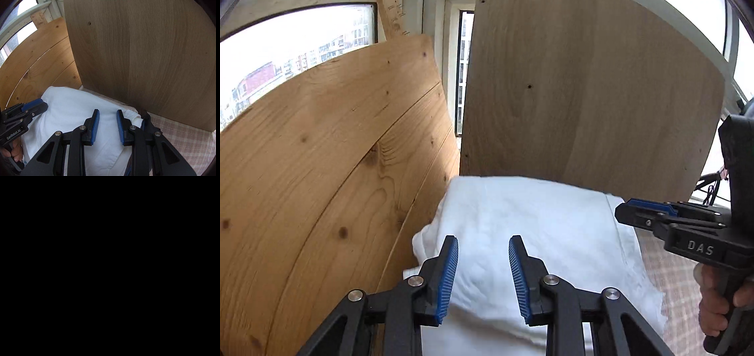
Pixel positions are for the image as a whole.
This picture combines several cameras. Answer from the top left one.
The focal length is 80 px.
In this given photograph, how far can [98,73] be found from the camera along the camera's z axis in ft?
0.681

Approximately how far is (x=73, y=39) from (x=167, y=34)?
210 millimetres

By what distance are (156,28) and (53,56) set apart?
288mm

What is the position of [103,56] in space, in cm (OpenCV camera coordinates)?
(-1.0, -7.3, 16.6)

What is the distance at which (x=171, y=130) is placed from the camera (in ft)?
0.529

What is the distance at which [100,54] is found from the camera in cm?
16.7

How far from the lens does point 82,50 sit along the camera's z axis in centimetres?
18.5

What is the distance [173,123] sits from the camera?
0.552 ft

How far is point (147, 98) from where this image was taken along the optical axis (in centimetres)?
17.1

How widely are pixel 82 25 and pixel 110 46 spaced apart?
0.084 metres

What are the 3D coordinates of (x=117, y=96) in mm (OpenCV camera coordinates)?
(25, 13, 222)

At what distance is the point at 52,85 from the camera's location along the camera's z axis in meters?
0.236

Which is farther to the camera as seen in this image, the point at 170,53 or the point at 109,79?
the point at 109,79

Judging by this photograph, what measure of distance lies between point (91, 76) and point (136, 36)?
166 mm

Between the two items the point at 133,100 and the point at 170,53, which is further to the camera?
the point at 133,100

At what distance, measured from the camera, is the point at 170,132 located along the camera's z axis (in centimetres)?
15.8

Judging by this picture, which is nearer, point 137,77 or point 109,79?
point 137,77

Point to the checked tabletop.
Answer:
[189, 138]
